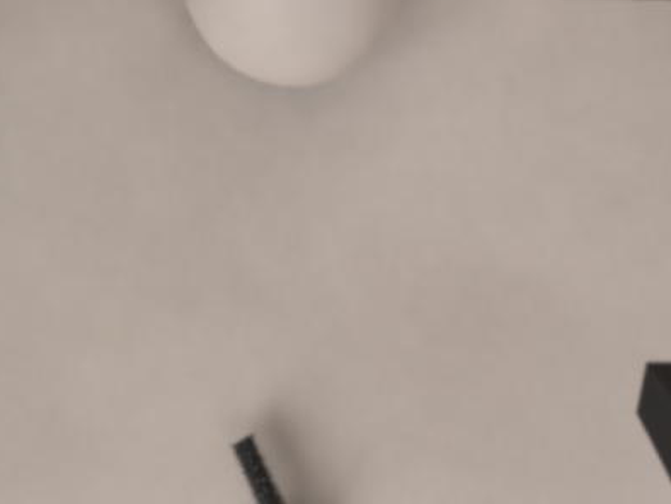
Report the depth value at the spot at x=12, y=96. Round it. Approx. 0.16 metres
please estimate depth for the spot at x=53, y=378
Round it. Approx. 0.15 metres
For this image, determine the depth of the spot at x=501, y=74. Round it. Approx. 0.15 metres
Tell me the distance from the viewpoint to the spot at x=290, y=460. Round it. Approx. 0.14 metres
